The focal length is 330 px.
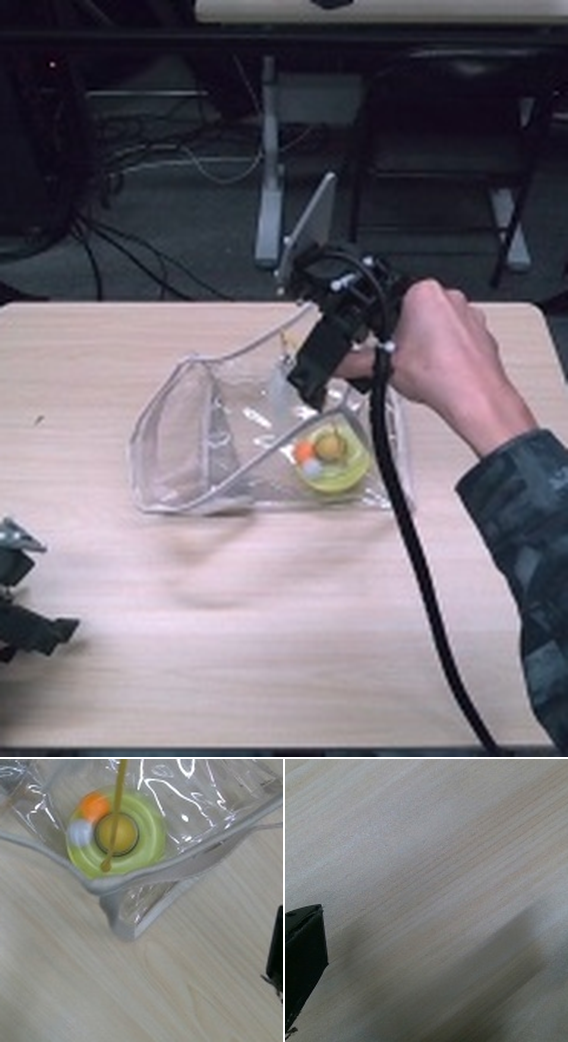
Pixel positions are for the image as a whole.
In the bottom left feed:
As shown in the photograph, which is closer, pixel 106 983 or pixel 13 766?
pixel 13 766

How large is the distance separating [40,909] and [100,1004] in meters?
0.12

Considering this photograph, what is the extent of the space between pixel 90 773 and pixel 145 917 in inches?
6.14

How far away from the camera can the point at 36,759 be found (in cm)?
30.6

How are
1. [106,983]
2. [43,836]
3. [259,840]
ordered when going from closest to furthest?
[43,836]
[106,983]
[259,840]

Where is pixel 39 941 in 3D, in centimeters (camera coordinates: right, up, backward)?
(-10.5, -4.3, -33.0)

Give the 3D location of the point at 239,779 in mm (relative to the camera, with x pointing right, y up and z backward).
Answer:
(98, 125, -362)

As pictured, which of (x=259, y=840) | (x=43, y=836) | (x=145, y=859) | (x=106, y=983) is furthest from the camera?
(x=259, y=840)

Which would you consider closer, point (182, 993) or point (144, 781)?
point (144, 781)

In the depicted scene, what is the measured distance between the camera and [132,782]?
0.33 metres

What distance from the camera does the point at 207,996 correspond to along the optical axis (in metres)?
0.39

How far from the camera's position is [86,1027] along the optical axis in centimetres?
35.5

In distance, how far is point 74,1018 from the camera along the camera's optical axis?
0.35 m

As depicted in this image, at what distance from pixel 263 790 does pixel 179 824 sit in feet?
0.31

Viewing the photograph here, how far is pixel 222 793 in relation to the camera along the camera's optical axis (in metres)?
0.36

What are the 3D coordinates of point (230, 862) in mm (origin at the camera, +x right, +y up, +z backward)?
(91, 40, -371)

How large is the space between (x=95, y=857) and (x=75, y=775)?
3.65 inches

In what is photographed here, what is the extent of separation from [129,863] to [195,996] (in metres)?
0.18

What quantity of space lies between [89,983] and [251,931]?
18.5 centimetres

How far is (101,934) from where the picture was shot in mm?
346

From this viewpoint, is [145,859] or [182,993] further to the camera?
[182,993]

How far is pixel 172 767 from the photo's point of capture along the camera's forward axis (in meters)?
0.34

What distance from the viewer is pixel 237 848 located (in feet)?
1.22
